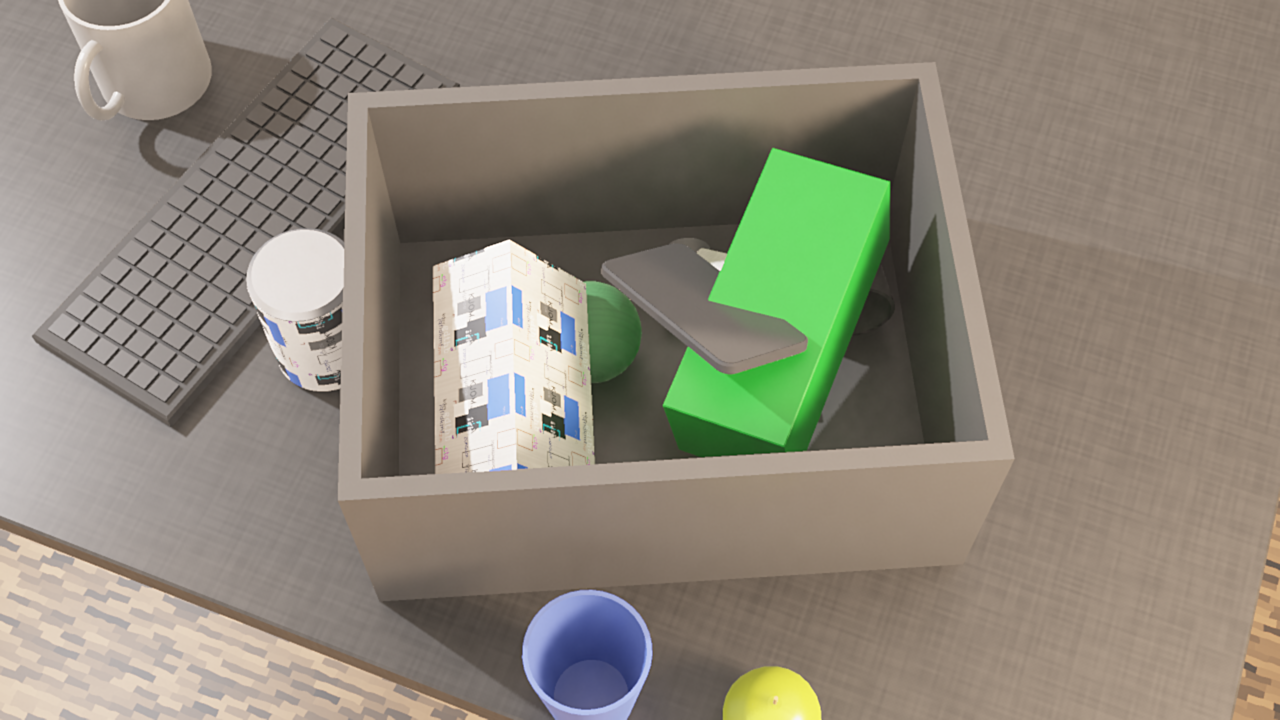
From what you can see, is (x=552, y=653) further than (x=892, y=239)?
No

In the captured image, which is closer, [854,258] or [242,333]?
[854,258]

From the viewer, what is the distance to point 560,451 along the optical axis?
3.350ft

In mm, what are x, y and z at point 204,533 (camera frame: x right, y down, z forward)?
(-302, 120, 1101)

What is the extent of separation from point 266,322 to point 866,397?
1.402 feet

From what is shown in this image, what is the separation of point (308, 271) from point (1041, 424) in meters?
0.53

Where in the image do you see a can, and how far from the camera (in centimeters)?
(302, 304), 106.2 centimeters

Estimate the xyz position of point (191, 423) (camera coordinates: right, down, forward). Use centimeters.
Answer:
(-32.3, 4.6, 114.2)

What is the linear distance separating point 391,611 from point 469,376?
0.18 meters

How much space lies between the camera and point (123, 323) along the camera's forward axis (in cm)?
116.2

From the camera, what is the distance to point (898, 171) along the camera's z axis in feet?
3.82

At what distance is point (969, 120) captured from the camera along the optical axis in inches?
50.11

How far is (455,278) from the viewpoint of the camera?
1.05 metres

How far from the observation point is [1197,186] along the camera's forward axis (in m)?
1.24

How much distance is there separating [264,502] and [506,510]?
0.24 metres

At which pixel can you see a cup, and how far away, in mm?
(587, 656), 1049 mm

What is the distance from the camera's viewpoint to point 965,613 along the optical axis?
3.522ft

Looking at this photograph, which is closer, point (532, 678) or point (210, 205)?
point (532, 678)

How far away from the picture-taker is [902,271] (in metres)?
1.17
